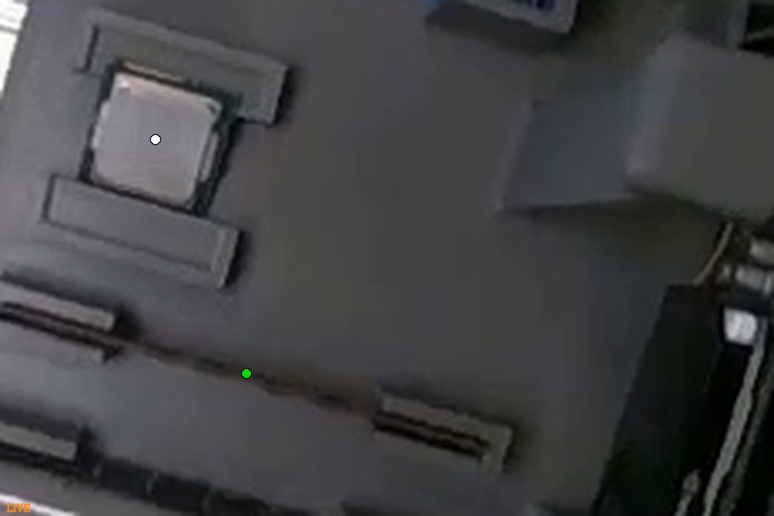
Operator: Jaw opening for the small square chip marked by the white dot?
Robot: about 3.6 centimeters
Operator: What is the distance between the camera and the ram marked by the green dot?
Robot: about 36.7 centimeters
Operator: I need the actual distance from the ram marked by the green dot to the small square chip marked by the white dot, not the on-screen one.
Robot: about 6.9 centimeters
